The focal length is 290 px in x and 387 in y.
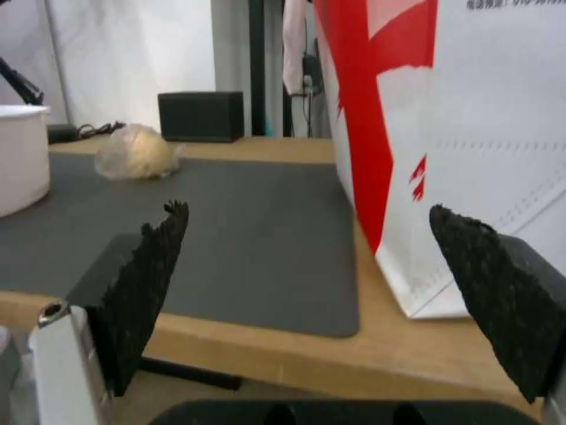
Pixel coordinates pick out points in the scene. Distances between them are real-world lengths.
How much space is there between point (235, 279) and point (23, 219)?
317mm

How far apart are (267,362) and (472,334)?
14.8 centimetres

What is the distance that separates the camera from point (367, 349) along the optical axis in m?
0.20

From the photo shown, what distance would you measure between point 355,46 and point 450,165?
0.310 ft

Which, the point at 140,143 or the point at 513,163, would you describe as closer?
the point at 513,163

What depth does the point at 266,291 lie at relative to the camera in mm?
252

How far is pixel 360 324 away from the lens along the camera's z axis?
218mm

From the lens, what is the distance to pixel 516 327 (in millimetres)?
81

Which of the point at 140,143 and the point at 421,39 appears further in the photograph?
the point at 140,143

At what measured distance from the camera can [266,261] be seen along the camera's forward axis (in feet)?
0.96

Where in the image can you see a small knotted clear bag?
(137,159)

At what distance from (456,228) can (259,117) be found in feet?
3.07

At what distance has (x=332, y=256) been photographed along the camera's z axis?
29.6 centimetres

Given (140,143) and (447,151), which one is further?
(140,143)

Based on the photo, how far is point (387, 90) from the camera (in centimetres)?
19.9

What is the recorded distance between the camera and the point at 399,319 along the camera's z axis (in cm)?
22.1

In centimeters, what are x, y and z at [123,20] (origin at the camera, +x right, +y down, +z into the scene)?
(-48.8, -43.8, 86.1)

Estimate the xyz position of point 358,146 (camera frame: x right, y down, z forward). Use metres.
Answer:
(0.061, -0.042, 0.240)
